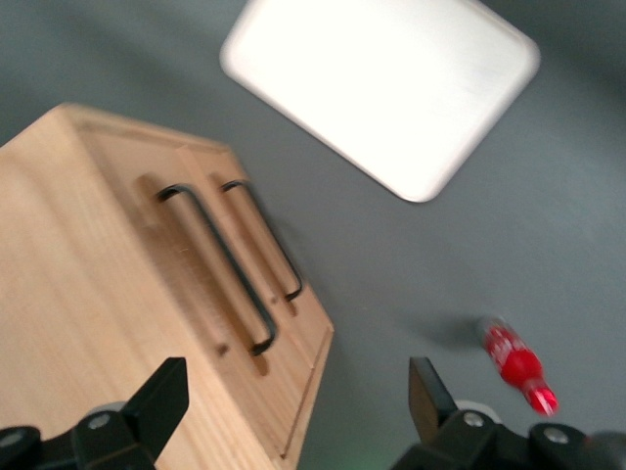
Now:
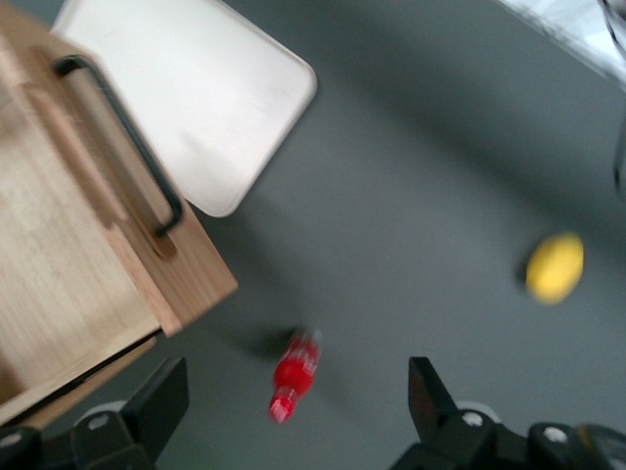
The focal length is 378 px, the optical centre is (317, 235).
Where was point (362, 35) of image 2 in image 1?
[594, 9]
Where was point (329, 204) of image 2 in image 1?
[535, 190]
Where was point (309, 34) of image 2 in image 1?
[533, 8]
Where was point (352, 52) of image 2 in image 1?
[580, 28]
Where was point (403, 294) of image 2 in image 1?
[606, 286]
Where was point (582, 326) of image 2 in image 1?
out of view
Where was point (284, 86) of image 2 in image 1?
[498, 65]
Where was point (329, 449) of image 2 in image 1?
hidden
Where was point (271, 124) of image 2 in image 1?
[480, 105]
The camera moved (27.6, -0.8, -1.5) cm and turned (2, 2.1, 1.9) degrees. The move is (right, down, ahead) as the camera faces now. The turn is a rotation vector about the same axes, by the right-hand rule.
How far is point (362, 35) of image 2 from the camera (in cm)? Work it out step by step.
In image 1: (594, 9)
Lens distortion: small
Without the rotation = (594, 9) rotated by (-2, -2.1, -1.9) degrees = (561, 24)
Disparity in x = 561 − 362 = 199 px
Pixels from centre = 561 − 317 = 244 px
Depth = (focal length × move right − pixels from centre × move ahead) ÷ disparity = (378 × 27.6 − 244 × (-1.5)) ÷ 199 = (10432.8 − (-366)) ÷ 199 = 10798.8 ÷ 199 = 54.3 cm
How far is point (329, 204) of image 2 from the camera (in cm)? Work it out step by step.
In image 1: (535, 190)
Lens distortion: small
Without the rotation = (535, 190) rotated by (-2, -2.1, -1.9) degrees = (515, 197)
Disparity in x = 515 − 329 = 186 px
Pixels from centre = 515 − 317 = 198 px
Depth = (focal length × move right − pixels from centre × move ahead) ÷ disparity = (378 × 27.6 − 198 × (-1.5)) ÷ 186 = (10432.8 − (-297)) ÷ 186 = 10729.8 ÷ 186 = 57.7 cm
